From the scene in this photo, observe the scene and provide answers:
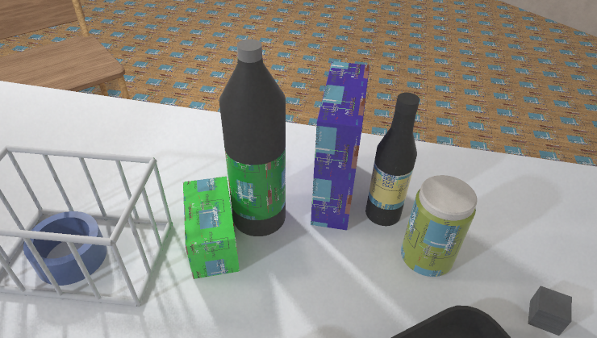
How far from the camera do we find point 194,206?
2.154ft

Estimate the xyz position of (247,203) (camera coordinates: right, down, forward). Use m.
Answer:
(-0.077, 0.052, 0.668)

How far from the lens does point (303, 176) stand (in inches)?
32.43

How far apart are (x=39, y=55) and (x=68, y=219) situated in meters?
1.587

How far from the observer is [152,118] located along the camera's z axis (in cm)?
94.5

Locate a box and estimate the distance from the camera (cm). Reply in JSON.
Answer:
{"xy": [338, 143], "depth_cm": 61.3}

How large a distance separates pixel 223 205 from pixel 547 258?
1.668ft

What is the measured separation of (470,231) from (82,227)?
24.35 inches

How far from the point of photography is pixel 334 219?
28.23 inches

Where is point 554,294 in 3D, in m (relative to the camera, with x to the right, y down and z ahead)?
(0.347, 0.171, 0.604)

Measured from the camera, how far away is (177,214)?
2.455 feet

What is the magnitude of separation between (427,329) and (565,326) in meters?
0.184

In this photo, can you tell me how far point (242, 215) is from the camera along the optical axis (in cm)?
69.3

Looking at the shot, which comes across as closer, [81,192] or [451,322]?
[451,322]

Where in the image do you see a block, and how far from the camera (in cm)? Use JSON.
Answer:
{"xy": [550, 310], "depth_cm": 58.6}

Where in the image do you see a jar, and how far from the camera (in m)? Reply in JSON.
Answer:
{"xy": [438, 225], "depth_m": 0.588}

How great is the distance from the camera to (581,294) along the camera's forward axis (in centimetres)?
65.1

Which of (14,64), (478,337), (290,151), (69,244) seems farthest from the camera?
(14,64)

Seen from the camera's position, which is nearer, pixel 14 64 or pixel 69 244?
pixel 69 244

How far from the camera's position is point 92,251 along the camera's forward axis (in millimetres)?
644
